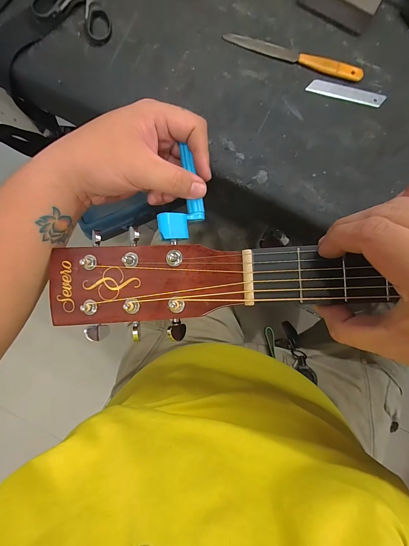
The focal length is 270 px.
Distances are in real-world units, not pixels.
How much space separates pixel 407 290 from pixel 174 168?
0.609 feet

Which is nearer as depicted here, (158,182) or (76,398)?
(158,182)

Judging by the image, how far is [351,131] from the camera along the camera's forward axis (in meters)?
0.350

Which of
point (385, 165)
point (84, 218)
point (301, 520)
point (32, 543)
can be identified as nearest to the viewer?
point (32, 543)

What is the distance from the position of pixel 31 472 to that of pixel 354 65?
0.546 m

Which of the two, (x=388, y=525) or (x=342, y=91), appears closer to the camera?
(x=388, y=525)

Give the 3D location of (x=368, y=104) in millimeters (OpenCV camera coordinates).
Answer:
(216, -222, 354)

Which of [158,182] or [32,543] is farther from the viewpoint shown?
[158,182]

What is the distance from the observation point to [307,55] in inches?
13.75

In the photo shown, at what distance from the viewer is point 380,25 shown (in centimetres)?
36.9

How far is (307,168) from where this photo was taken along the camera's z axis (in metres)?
0.339

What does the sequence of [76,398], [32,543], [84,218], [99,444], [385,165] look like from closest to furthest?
[32,543] → [99,444] → [385,165] → [84,218] → [76,398]

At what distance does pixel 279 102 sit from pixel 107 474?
0.424m

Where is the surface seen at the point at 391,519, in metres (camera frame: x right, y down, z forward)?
(0.130, 0.172, 0.187)

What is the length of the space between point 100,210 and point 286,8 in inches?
20.74

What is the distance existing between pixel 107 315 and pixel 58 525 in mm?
135

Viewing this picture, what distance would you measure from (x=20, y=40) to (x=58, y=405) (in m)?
1.103

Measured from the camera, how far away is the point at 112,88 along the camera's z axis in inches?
13.04

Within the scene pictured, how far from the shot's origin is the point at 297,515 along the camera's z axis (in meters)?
0.172

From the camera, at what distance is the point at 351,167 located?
34.1 cm

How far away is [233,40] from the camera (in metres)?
0.351

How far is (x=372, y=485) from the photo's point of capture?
0.211 metres

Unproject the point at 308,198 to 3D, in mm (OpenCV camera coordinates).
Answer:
(130, -92, 334)
